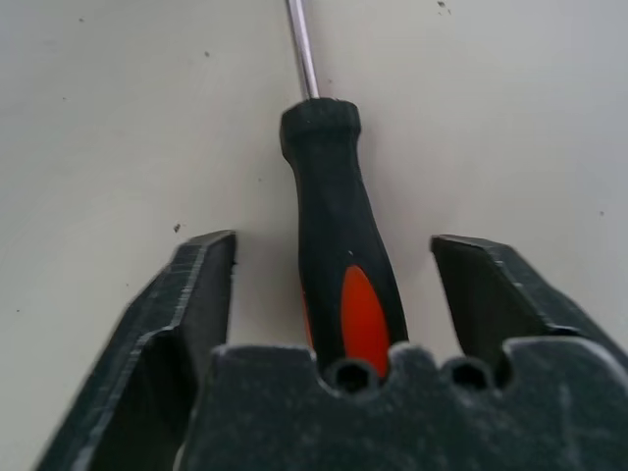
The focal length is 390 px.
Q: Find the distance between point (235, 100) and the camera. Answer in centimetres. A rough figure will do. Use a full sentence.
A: From the lens, point (235, 100) is about 12 centimetres away.
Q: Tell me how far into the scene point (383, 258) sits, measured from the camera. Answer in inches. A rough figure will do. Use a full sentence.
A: Seen from the camera, point (383, 258) lies at a depth of 4 inches.
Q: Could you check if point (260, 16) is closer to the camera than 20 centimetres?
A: yes
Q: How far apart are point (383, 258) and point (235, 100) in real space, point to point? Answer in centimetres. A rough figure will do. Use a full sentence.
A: Measured in 3D, the distance from point (383, 258) to point (235, 100) is 7 centimetres.
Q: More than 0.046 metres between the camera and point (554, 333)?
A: yes
